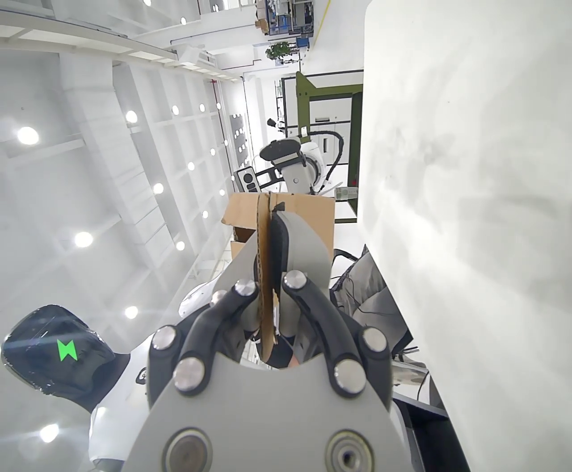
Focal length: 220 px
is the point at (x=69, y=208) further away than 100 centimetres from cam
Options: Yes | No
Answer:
Yes
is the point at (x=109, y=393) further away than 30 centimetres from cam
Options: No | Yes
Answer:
Yes
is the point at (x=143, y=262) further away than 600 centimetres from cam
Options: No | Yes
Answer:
No
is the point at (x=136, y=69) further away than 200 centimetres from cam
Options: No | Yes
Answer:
Yes
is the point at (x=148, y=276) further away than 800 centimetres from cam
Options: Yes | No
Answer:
No
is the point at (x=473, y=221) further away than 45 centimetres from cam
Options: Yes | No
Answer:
No
